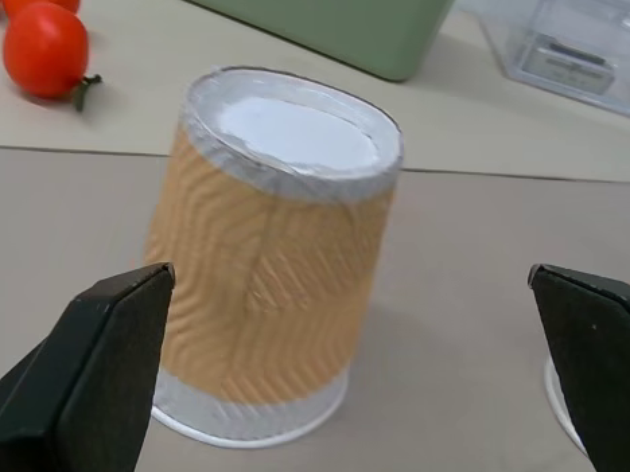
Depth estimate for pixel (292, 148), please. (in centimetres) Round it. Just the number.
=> 12
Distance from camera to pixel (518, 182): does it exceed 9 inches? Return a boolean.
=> true
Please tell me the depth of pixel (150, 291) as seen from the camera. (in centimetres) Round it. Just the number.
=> 9
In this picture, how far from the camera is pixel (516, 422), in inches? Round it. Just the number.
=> 7
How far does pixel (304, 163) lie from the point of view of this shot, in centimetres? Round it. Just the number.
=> 12
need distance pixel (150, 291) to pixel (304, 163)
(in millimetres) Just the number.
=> 46
